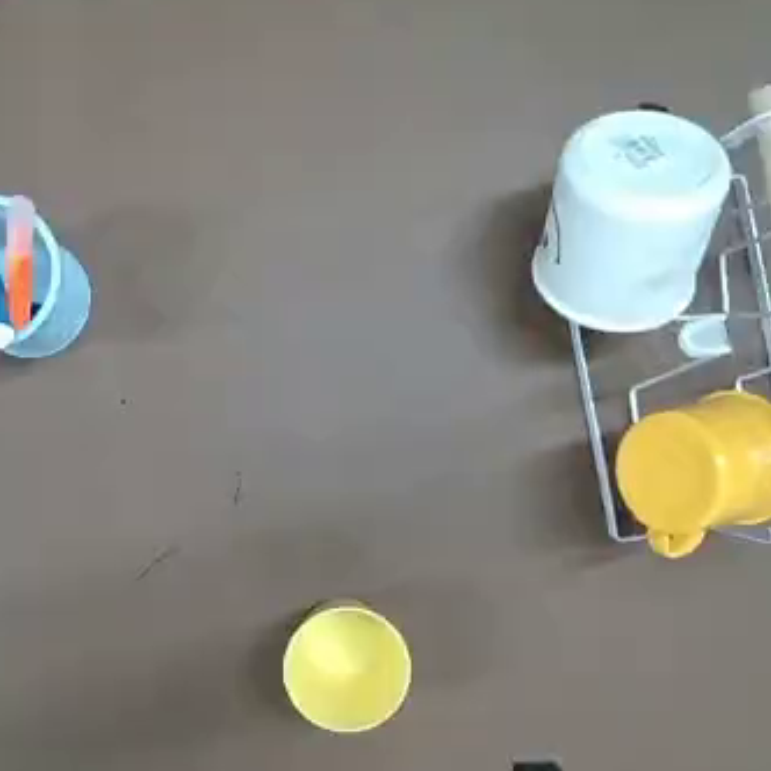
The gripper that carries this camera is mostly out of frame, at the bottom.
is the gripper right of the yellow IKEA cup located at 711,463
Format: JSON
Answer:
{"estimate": false}
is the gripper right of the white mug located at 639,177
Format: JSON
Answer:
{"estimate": false}
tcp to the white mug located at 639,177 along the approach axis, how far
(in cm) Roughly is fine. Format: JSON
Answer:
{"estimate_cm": 32}
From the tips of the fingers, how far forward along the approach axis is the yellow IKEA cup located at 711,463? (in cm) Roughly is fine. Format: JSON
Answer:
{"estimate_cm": 30}
